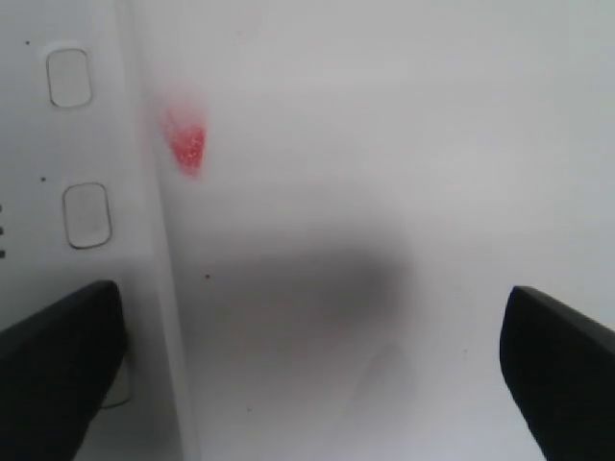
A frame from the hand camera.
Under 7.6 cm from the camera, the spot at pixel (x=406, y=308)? nope
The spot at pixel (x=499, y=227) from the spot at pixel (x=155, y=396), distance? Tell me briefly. About 12.8 cm, straight-line.
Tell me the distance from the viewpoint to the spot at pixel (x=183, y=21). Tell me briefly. It's about 17.6 cm away.
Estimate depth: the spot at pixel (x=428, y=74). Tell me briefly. Its depth is about 18.3 cm.
